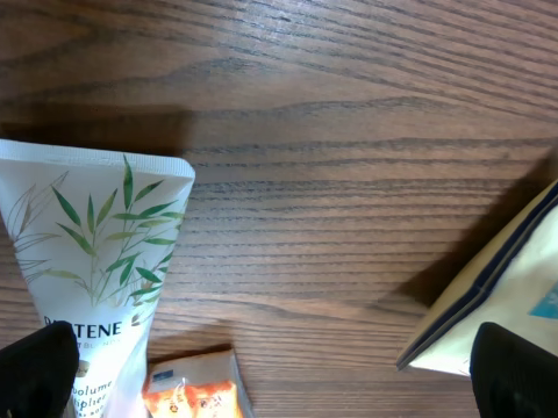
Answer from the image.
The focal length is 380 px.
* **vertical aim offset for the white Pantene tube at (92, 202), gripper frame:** 1.3 centimeters up
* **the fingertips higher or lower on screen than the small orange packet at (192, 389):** higher
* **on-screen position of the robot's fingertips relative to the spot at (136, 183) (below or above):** below
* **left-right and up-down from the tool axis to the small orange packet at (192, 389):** 4.0 centimeters to the left; 10.4 centimeters down
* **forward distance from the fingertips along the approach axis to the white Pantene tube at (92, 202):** 5.7 centimeters
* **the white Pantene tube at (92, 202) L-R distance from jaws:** 6.5 centimeters to the left
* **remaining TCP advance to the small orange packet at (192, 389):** 6.9 centimeters
